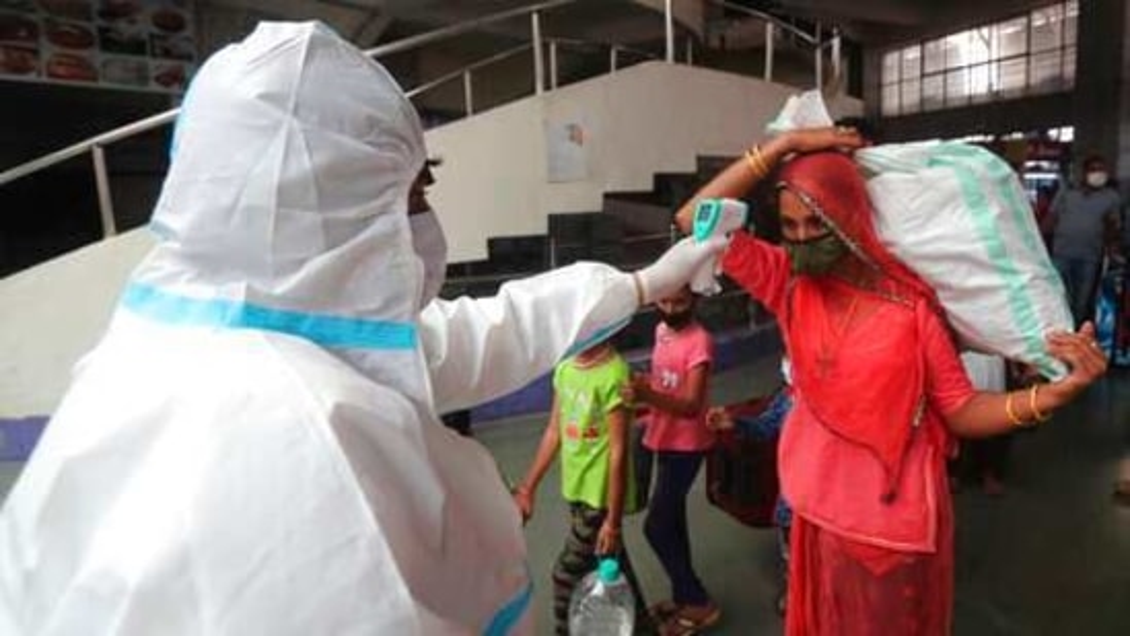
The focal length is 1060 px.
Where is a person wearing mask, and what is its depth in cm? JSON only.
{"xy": [867, 398], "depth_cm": 181.2}
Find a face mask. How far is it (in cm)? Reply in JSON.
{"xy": [429, 252], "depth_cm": 134.2}
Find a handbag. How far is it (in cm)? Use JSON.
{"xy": [744, 468], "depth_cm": 293.6}
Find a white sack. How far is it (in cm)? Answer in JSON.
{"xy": [970, 243], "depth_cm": 173.8}
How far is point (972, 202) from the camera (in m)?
1.749
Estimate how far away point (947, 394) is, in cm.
178.6
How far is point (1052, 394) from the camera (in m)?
1.669
